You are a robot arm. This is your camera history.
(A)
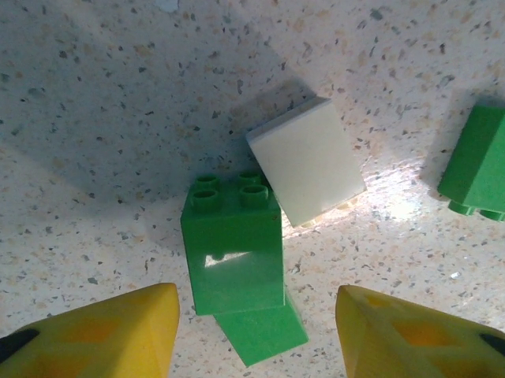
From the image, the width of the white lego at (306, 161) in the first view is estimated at 3.1 cm.
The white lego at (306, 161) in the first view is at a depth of 10.8 cm.
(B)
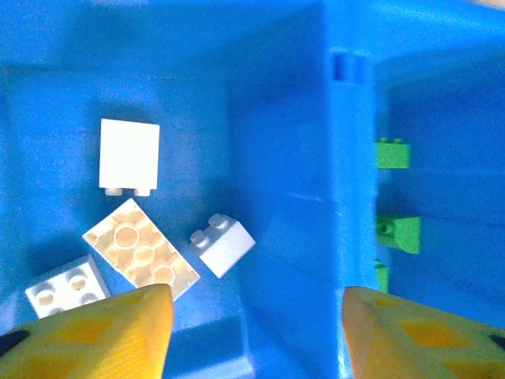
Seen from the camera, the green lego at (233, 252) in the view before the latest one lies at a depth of 10.0 cm.
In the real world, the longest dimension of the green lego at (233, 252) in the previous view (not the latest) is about 4.7 cm.
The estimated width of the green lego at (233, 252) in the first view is 3.1 cm.
